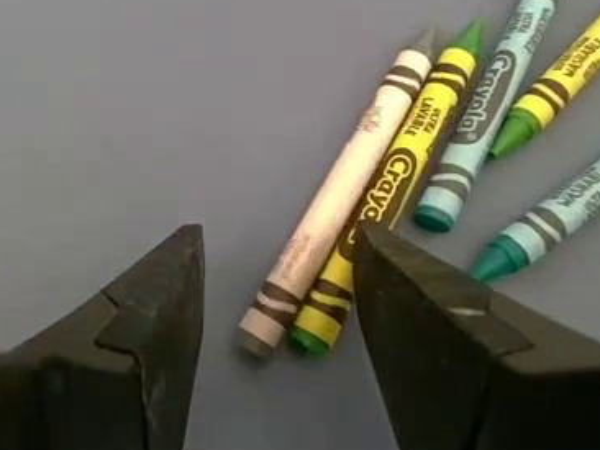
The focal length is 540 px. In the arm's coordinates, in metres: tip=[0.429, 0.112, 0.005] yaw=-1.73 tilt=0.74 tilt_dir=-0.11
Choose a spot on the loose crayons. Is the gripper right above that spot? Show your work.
Loose crayons: at (477, 118)
Spot straight below the gripper: (281, 258)
Gap right in the picture ≈ 0.047 m
Gap up in the picture ≈ 0.033 m
Picture right, in the arm's axes = (cos(yaw), sin(yaw)) = (cos(-1.73), sin(-1.73)) = (-0.159, -0.987)
Picture up, in the arm's axes = (-sin(yaw), cos(yaw)) = (0.987, -0.159)
Move = gap right · picture right + gap up · picture up = 0.047 · (-0.159, -0.987) + 0.033 · (0.987, -0.159) = (0.025, -0.052) m
Target = tip + move = (0.429, 0.112) + (0.025, -0.052) = (0.454, 0.060) m
Distance to move = √(0.025² + (-0.052)²) = 0.058 m
Lined up (within 0.02 m)? 0.058 ≥ 0.02, so no
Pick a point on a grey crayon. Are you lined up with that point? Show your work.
Grey crayon: at (338, 207)
Spot straight below the gripper: (281, 258)
Gap right in the picture ≈ 0.012 m
Gap up in the picture ≈ 0.011 m
Picture right, in the arm's axes = (cos(yaw), sin(yaw)) = (cos(-1.73), sin(-1.73)) = (-0.159, -0.987)
Picture up, in the arm's axes = (-sin(yaw), cos(yaw)) = (0.987, -0.159)
Move = gap right · picture right + gap up · picture up = 0.012 · (-0.159, -0.987) + 0.011 · (0.987, -0.159) = (0.009, -0.014) m
Target = tip + move = (0.429, 0.112) + (0.009, -0.014) = (0.438, 0.098) m
Distance to move = √(0.009² + (-0.014)²) = 0.017 m
Lined up (within 0.02 m)? 0.017 < 0.02, so yes
